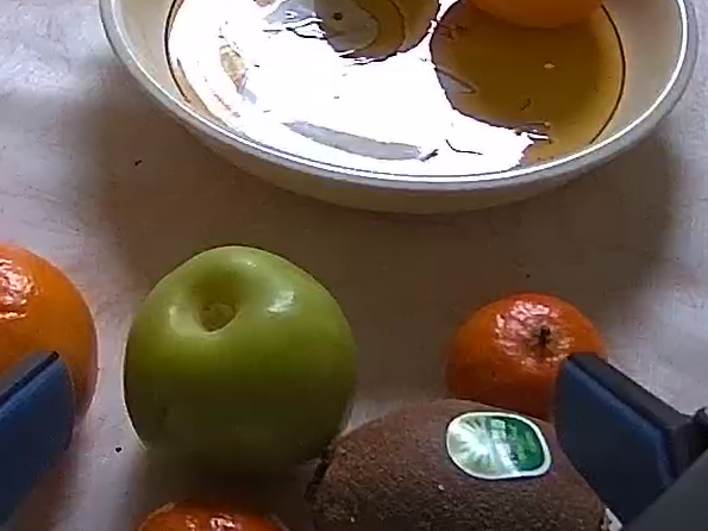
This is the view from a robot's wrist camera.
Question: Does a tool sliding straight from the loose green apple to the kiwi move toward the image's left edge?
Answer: no

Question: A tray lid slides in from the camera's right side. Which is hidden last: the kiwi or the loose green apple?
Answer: the loose green apple

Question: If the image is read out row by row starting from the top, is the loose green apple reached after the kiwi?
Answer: no

